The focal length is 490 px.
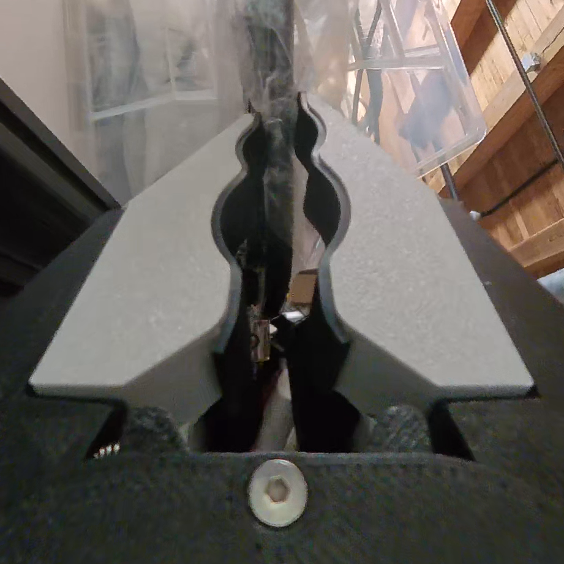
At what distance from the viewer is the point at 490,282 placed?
81 millimetres

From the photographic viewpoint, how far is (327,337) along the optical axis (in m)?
0.078

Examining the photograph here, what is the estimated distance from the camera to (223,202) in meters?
0.095

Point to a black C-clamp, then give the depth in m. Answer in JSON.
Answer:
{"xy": [270, 5], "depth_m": 0.116}

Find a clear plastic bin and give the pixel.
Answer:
(146,11)

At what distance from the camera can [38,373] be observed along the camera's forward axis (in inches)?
2.77

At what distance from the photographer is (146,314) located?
7.7 cm

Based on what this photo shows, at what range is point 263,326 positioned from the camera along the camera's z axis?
0.176 metres
